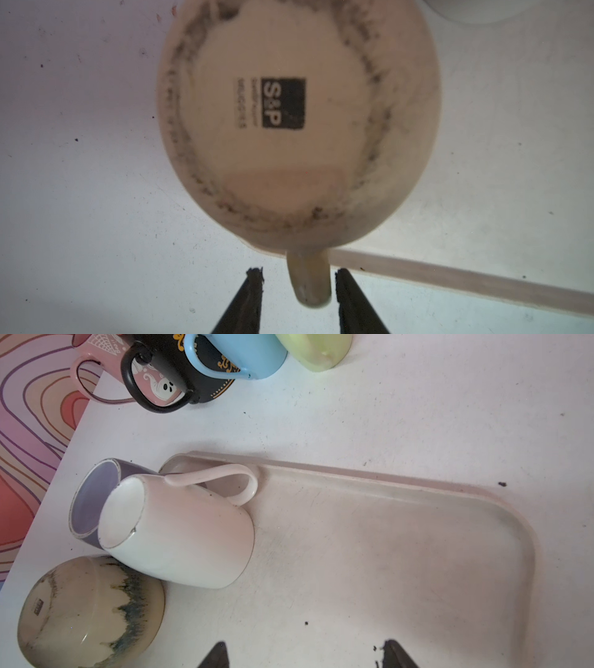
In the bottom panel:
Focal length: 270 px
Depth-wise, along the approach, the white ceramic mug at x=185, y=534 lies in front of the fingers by 10.5 cm.
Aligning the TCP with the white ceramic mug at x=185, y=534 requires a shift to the left.
